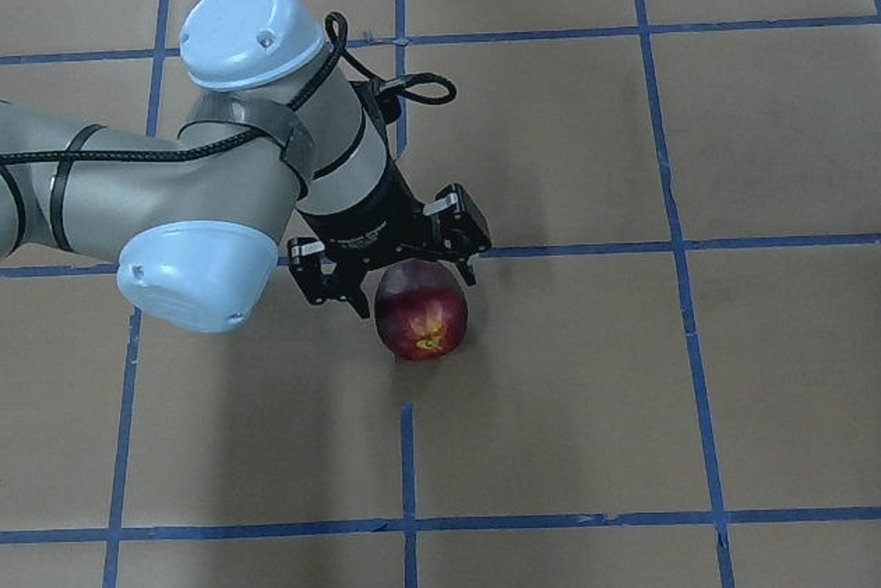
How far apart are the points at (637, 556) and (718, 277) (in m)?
0.26
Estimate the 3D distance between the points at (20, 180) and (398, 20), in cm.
56.2
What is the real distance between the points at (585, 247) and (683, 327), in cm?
11.0
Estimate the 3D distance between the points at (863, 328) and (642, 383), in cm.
19.5
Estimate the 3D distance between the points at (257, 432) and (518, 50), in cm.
45.3
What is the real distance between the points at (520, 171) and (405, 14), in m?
0.21
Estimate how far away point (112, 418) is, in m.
0.83
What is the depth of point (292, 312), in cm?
86.8
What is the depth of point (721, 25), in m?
0.97
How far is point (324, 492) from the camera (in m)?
0.80
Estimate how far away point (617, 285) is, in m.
0.86
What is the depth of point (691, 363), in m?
0.83
